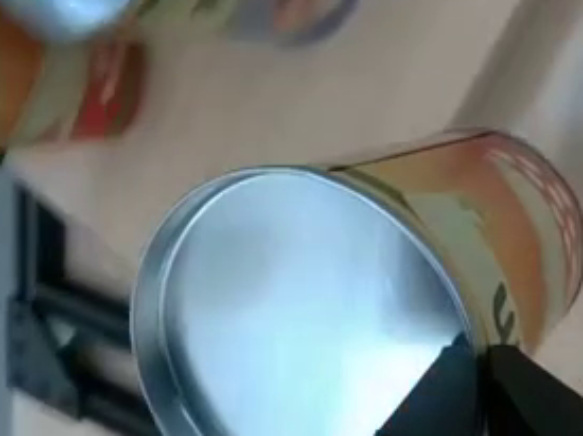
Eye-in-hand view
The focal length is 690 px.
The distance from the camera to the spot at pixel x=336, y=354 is 12 centimeters.
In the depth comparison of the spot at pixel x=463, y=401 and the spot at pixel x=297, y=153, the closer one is the spot at pixel x=463, y=401.
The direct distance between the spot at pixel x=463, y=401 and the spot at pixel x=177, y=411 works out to 7 centimeters.
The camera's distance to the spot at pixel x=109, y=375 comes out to 42 centimeters.
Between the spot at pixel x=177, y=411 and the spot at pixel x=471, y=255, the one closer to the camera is the spot at pixel x=471, y=255.
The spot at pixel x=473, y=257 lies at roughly 11 centimeters from the camera.
